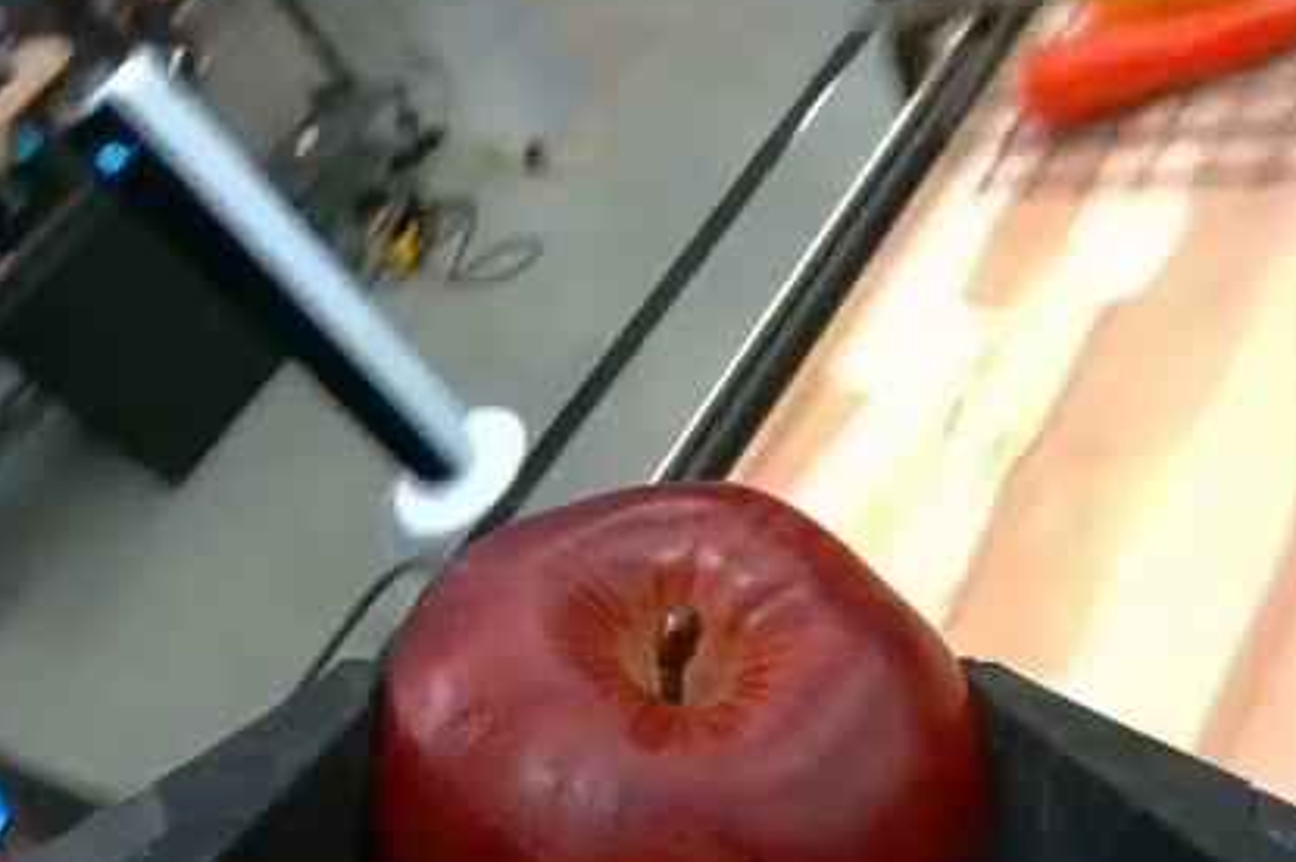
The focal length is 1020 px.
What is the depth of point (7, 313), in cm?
223.2
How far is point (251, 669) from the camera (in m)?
1.994
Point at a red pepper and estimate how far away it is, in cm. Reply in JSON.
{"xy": [1107, 67], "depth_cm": 48.9}
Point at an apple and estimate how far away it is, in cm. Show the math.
Position in the image: (682, 757)
Opposite edges: (376, 782), (982, 782)
Size in the image = 982 − 376 = 606 px
Real size ≈ 5.5 cm
Depth = focal length × real size ÷ size in the image = 1020 × 5.5 ÷ 606 = 9.3 cm
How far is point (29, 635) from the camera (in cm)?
254.6
